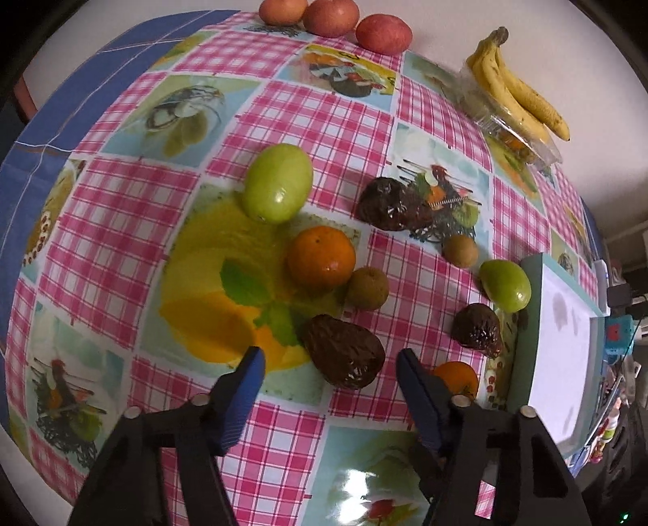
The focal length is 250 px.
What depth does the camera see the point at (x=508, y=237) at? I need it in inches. About 8.1 in.
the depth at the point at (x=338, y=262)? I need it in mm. About 128 mm.
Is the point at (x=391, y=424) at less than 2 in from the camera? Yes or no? No.
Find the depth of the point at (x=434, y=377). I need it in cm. About 8.6 cm.
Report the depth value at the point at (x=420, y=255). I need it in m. About 0.172 m.
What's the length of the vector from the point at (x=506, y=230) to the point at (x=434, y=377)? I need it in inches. About 8.3 in.
